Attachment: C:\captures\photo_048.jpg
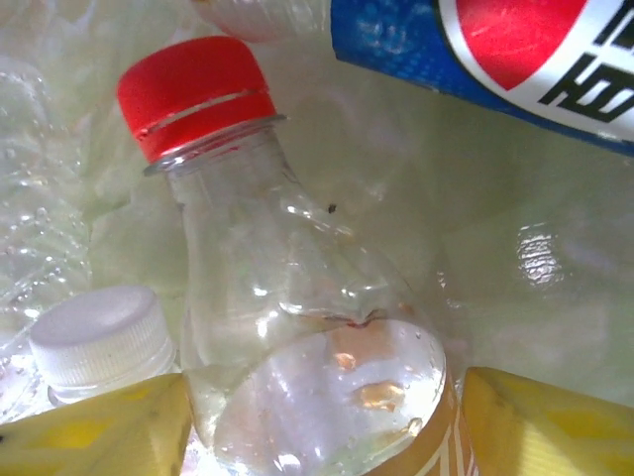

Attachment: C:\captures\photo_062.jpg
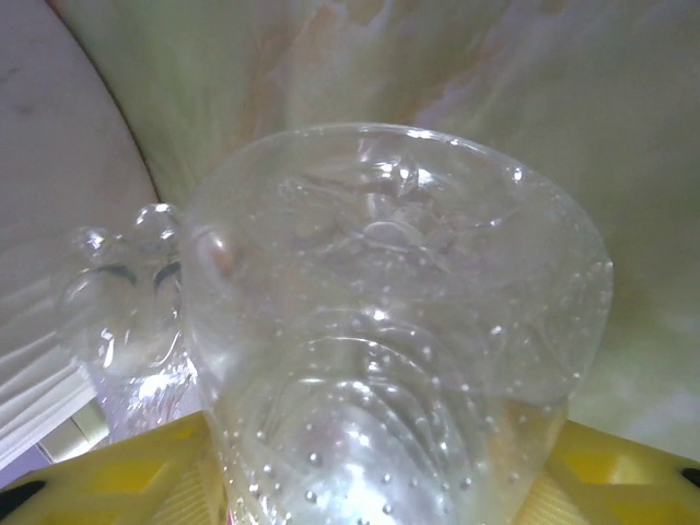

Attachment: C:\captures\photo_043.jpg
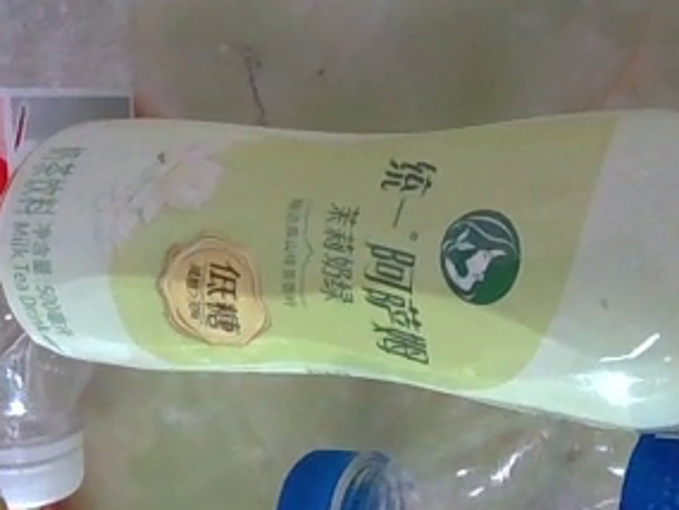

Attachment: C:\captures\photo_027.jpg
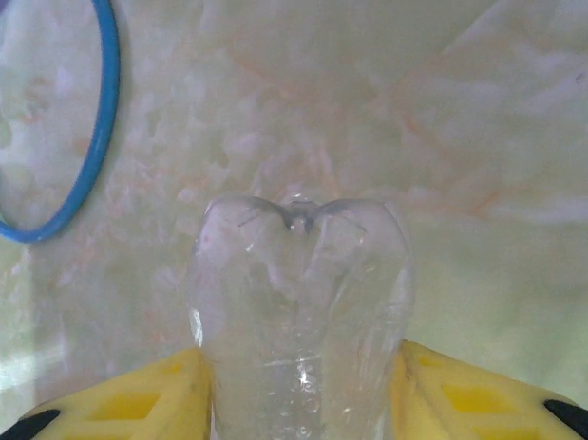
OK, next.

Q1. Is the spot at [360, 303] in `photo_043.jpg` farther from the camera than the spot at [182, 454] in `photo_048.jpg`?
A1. yes

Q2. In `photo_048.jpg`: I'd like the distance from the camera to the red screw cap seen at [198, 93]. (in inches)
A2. 3.2 inches

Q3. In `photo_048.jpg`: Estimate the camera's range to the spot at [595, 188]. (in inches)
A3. 3.8 inches

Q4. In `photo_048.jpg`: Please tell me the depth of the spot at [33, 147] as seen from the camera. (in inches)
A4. 4.9 inches

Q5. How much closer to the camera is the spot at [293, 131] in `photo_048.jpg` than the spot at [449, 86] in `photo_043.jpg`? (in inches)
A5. 5.2 inches

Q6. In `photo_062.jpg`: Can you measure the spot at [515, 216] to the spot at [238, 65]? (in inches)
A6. 3.4 inches

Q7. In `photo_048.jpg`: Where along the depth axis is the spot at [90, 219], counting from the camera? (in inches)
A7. 5.2 inches

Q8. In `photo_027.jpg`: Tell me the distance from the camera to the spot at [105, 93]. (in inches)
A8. 7.9 inches

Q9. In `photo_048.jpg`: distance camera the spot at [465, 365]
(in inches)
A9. 4.8 inches

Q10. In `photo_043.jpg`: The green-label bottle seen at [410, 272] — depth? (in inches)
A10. 7.1 inches

